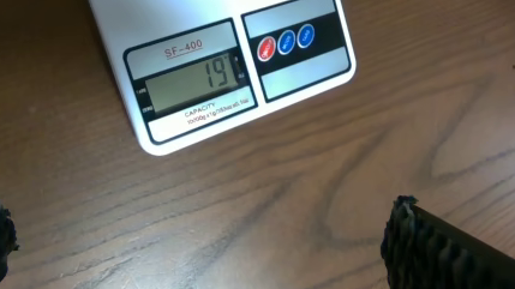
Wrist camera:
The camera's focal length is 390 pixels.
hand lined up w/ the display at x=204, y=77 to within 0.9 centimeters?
no
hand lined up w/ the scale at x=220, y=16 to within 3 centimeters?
yes
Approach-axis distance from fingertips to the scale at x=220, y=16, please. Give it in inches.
5.9 inches
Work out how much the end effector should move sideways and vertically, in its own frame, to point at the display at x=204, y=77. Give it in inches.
0.1 inches to the right, 0.8 inches down
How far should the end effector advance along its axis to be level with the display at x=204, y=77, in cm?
13.3 centimeters
